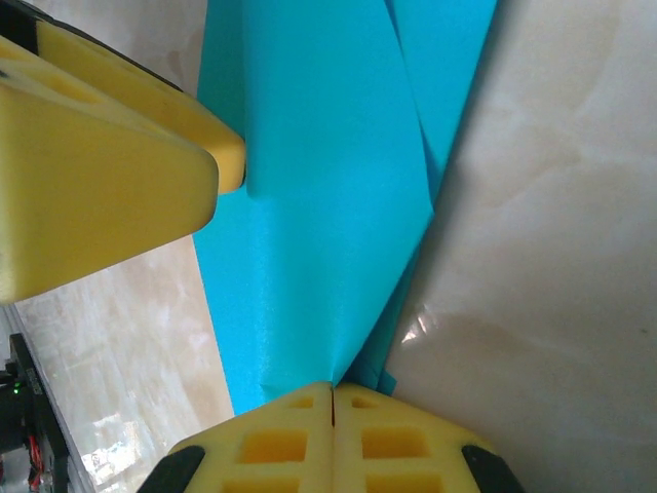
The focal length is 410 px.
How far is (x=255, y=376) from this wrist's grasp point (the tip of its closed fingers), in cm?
3.3

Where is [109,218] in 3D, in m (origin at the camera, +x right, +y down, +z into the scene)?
(-0.037, -0.006, 0.068)

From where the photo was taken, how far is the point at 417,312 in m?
0.08

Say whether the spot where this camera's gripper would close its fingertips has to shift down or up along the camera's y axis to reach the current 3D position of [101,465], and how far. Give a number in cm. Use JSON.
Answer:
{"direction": "down", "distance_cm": 10.5}

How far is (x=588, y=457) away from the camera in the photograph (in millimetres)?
61

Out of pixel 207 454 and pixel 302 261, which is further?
pixel 302 261

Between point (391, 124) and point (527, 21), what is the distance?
26 millimetres

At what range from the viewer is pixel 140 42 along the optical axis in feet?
0.52

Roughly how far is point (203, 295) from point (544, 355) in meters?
0.11

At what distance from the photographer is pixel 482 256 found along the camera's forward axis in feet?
0.23

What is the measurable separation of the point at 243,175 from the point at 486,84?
0.07 m

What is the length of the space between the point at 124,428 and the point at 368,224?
206 mm

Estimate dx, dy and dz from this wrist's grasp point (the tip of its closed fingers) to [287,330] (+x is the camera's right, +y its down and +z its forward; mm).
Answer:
(-11, -15, 10)

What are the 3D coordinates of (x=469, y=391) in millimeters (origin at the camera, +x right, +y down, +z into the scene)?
(26, 26, 73)

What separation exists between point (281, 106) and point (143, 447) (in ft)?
0.61

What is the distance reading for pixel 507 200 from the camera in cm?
6.6

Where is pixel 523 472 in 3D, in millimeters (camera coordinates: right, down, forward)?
(33, 38, 68)

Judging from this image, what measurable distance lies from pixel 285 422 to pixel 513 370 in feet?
0.13

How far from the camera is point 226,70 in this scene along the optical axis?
4.61 inches

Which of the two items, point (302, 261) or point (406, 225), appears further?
point (302, 261)

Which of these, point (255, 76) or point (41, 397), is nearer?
point (255, 76)

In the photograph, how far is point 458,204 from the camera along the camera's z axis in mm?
72

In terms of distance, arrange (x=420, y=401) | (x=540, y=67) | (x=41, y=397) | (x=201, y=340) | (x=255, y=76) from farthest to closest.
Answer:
1. (x=41, y=397)
2. (x=201, y=340)
3. (x=255, y=76)
4. (x=420, y=401)
5. (x=540, y=67)

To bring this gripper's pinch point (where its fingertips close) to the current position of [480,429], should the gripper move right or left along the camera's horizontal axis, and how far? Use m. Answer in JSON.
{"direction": "right", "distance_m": 0.027}

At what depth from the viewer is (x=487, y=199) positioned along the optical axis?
0.223 feet

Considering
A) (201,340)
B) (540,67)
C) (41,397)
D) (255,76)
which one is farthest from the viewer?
(41,397)

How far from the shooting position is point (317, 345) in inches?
3.79
